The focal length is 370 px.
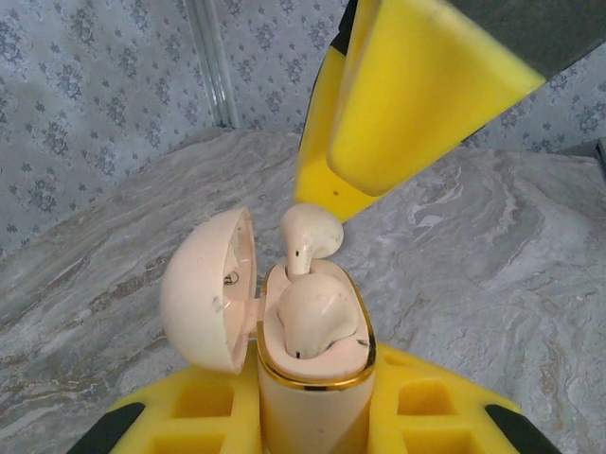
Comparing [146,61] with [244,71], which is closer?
[146,61]

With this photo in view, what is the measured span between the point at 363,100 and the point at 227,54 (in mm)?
808

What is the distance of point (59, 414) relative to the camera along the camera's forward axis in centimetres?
29.5

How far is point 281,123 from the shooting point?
0.819 m

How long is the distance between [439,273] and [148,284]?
31.6cm

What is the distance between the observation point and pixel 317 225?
8.9 centimetres

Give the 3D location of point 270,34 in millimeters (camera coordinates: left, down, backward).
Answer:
(59, -372, -714)

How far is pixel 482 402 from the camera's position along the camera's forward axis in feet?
0.216

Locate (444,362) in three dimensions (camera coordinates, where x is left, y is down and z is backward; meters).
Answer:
(-0.118, 0.112, -0.305)

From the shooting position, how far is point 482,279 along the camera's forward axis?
0.376 metres

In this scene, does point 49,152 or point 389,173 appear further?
point 49,152

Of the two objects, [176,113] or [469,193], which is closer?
[469,193]

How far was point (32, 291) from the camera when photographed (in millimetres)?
416

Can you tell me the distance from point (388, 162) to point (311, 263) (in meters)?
0.030

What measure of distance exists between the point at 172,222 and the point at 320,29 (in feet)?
1.439

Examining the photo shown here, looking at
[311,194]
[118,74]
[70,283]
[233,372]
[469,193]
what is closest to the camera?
[233,372]

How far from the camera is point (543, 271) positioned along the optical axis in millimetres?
377

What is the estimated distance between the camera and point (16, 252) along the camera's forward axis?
485 millimetres

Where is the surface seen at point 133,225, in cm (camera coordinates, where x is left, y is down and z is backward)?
(23.2, -0.2, -51.1)

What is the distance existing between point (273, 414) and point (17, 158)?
58.8 centimetres

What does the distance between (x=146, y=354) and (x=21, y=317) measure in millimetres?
162

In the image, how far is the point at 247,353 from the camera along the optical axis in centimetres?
7.9

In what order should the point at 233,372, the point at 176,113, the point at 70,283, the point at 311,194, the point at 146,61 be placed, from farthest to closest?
the point at 176,113 > the point at 146,61 > the point at 70,283 > the point at 311,194 > the point at 233,372
